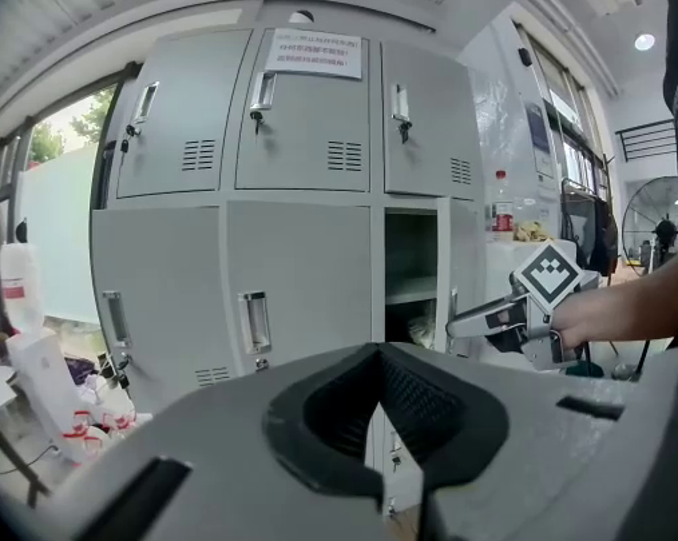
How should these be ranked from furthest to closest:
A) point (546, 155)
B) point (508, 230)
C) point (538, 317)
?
point (546, 155) > point (508, 230) > point (538, 317)

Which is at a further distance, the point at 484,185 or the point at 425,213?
the point at 484,185

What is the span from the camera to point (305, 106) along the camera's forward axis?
33.8 cm

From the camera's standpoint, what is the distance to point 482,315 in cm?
22.5

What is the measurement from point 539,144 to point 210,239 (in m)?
2.060

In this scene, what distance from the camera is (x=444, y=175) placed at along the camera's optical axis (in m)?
0.396

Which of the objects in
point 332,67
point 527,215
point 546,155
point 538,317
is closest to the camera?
point 538,317

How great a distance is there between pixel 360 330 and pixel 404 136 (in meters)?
0.412

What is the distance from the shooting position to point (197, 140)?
0.322 meters

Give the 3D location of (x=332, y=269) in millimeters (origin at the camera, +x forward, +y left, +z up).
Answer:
(379, 13, 2)

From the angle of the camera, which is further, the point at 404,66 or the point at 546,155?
the point at 546,155

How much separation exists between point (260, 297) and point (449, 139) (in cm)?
54.3

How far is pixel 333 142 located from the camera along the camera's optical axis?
359 millimetres

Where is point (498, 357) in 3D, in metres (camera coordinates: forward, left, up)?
(0.468, -0.454, -0.274)

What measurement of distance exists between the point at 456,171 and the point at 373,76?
306 mm

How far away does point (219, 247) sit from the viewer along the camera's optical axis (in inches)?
14.12

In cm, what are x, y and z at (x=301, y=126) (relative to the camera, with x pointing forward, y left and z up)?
(34.5, 8.4, 28.3)

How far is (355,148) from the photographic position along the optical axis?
366 millimetres

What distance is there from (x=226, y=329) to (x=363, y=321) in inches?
10.64

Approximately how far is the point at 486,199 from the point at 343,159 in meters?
0.475

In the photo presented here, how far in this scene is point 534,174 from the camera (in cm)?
52.9

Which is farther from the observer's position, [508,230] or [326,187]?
[508,230]

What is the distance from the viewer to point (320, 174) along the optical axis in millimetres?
367
